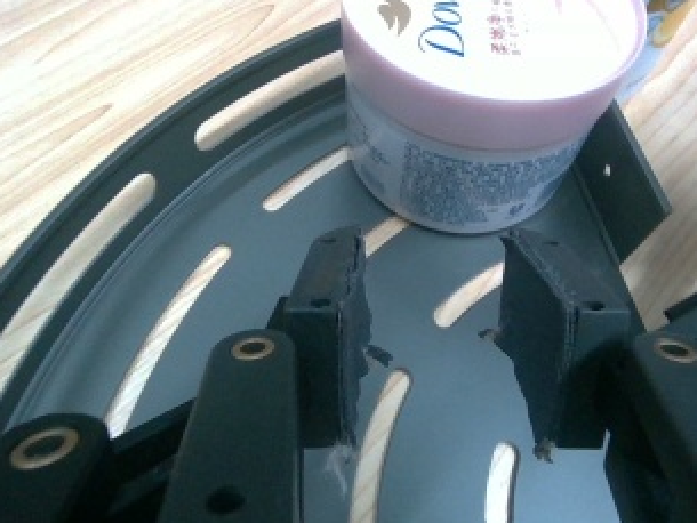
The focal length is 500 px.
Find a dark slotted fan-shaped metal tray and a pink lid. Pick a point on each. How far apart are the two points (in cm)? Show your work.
Dark slotted fan-shaped metal tray: pixel (190, 323), depth ≈ 17.0 cm
Pink lid: pixel (481, 92), depth ≈ 13.5 cm
Difference across the image ≈ 11.5 cm
Depth difference = 17.0 - 13.5 = 3.5 cm
Straight-line distance = √(difference across the image² + depth difference²) = √(11.5² + 3.5²) = 12.0 cm
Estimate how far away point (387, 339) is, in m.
0.172
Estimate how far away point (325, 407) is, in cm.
7.9
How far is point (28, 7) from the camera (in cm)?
24.6
